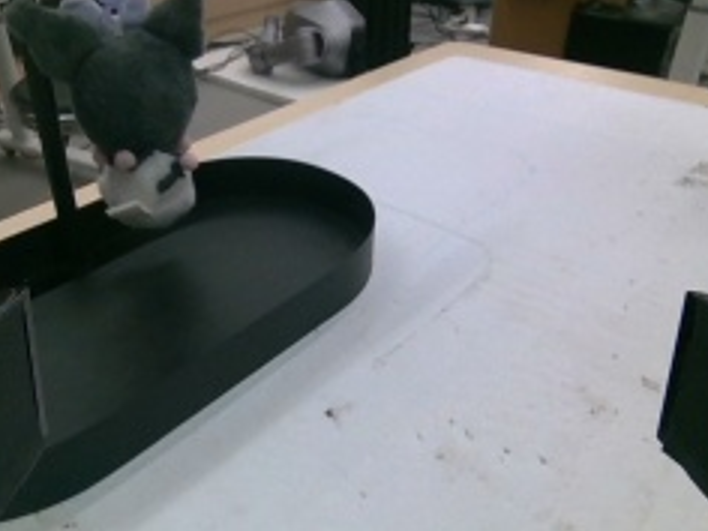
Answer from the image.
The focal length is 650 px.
> Quick one: depth of the point at (x=331, y=496)?
25.1 centimetres
> Using depth, how far is the point at (x=331, y=496) from the point at (x=58, y=493)?
10.6 centimetres
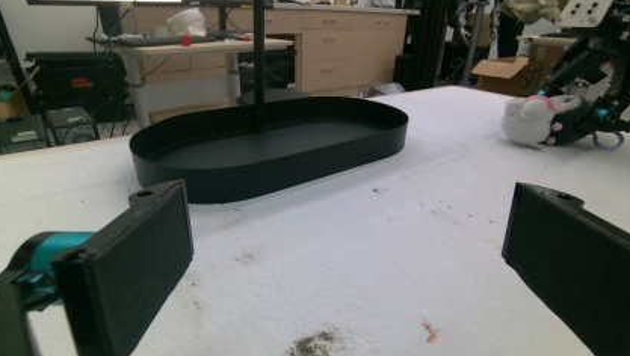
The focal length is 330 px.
> Quick one: depth of the point at (x=614, y=77)?
35.9 centimetres
> Using depth, how far is the point at (x=204, y=195) from the point at (x=295, y=279)?
10.6 centimetres
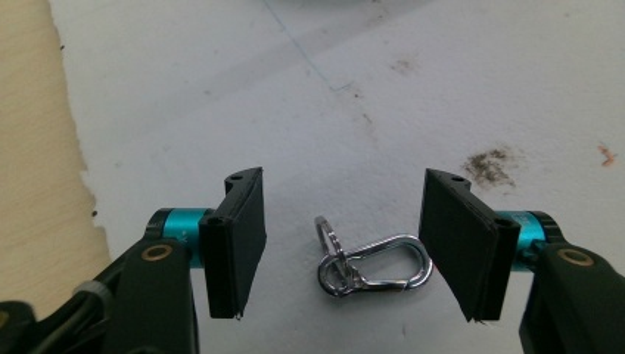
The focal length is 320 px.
> Quick one: depth of the point at (x=274, y=278)?
14.3 centimetres
> Using depth, how far is the point at (x=529, y=337) from the point at (x=338, y=221)?
9.0 centimetres
